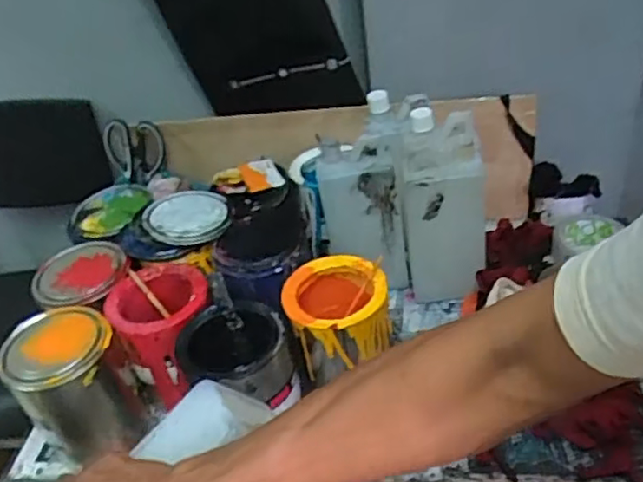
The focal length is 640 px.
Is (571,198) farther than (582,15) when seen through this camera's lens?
No

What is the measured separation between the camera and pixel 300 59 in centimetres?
88.8

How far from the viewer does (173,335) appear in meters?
0.660

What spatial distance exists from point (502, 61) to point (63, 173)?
810 mm

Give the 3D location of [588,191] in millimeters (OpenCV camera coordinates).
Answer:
(369, -69, 859)

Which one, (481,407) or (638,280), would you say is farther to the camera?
(481,407)

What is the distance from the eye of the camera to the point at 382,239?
0.796 metres

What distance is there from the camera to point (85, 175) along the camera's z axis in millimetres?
1067

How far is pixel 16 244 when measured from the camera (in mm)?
1147

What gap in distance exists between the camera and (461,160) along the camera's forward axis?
70.7 cm

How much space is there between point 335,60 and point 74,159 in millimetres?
453

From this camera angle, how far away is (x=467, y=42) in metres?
1.090

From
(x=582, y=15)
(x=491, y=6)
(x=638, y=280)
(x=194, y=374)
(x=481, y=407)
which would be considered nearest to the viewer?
(x=638, y=280)

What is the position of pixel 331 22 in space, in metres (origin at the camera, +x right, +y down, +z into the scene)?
(0.015, -0.303, 0.898)

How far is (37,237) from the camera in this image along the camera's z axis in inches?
45.06

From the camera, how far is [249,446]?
0.414 metres

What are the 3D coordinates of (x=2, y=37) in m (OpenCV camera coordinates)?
(-0.527, -0.336, 1.111)

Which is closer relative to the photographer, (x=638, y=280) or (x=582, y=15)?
(x=638, y=280)

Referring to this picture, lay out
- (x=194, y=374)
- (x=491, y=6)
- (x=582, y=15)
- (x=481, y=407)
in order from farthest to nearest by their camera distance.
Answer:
1. (x=582, y=15)
2. (x=491, y=6)
3. (x=194, y=374)
4. (x=481, y=407)

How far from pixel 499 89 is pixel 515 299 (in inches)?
39.67

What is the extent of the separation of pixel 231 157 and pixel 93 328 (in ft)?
1.182

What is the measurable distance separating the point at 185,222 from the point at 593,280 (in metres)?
0.512

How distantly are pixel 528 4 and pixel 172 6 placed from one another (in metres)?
0.602
